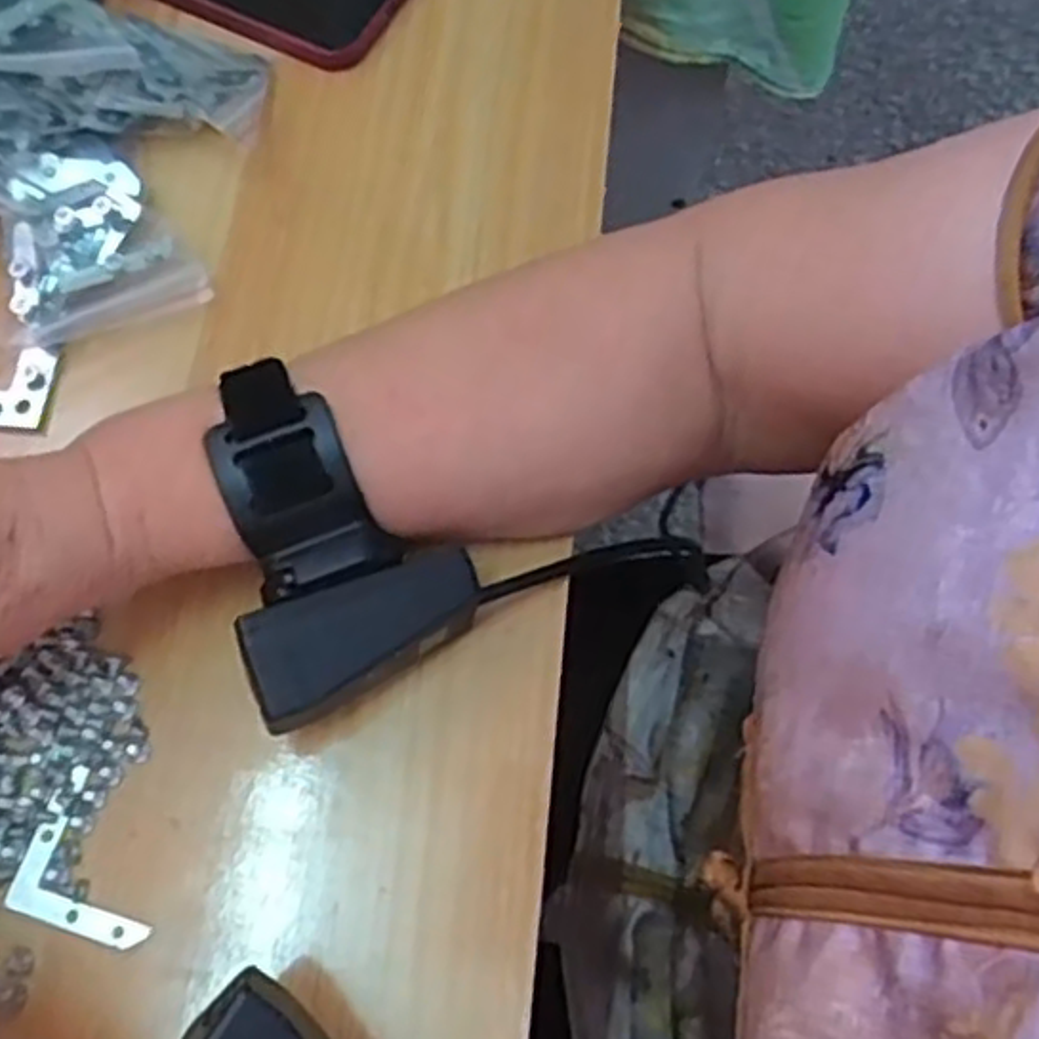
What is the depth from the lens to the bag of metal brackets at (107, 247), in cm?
38.4
